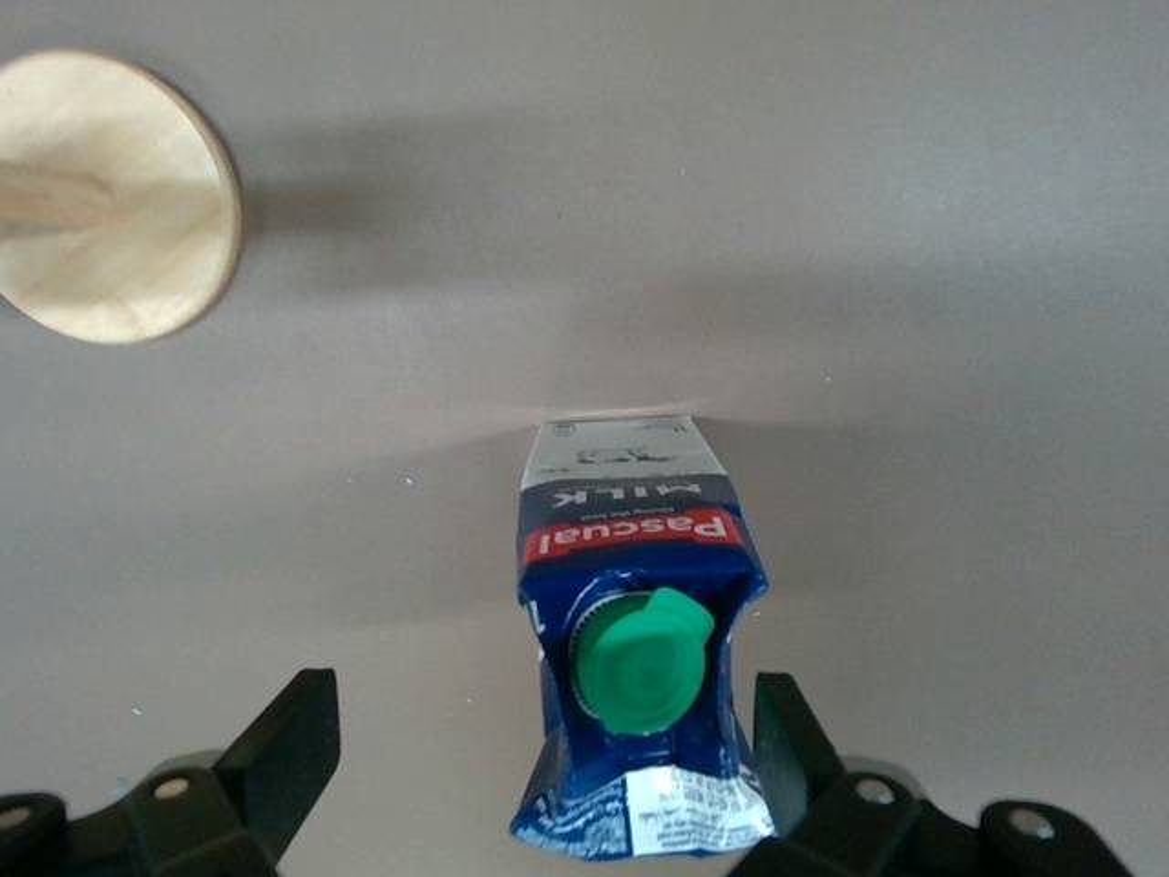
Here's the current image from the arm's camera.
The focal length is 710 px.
How wide is the round green cap @ <638, 664> from the gripper's point of view? A rough figure will do. Spell it out.
Answer: three centimetres
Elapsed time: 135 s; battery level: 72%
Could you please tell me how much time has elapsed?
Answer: The elapsed time is 135 s.
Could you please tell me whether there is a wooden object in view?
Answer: Yes, there is a pale wooden object in view.
what depth is the round green cap @ <638, 664> at
A rough figure will do. Spell it out.
Answer: sixteen centimetres
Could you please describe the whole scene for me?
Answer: A carton stands on a plain grey surface between two black gripper fingers at the bottom of the view. At the upper left, a round, pale wooden disc with a rod rising from it is partly out of frame. Soft shadows and a few tiny specks are visible on the surface.
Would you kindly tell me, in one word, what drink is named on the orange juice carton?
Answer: Milk
